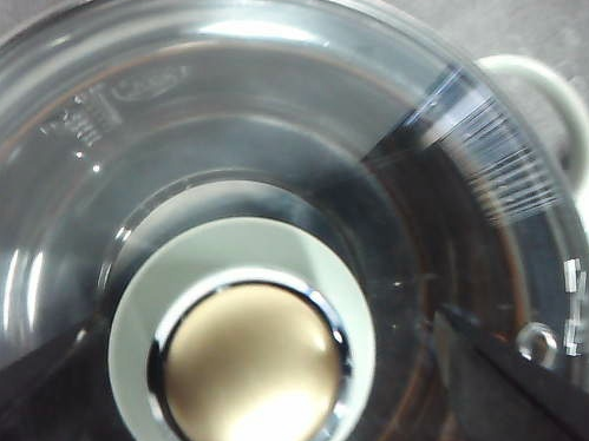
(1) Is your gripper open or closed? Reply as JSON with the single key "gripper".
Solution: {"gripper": "open"}
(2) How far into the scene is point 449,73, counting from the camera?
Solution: Approximately 18.7 cm
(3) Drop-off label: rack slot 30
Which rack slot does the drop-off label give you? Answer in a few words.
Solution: Slot 30
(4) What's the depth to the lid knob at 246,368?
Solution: Approximately 11.8 cm
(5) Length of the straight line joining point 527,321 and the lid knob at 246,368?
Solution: Approximately 11.2 cm
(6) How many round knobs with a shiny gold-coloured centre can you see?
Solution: Just one
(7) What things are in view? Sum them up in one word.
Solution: Cookware
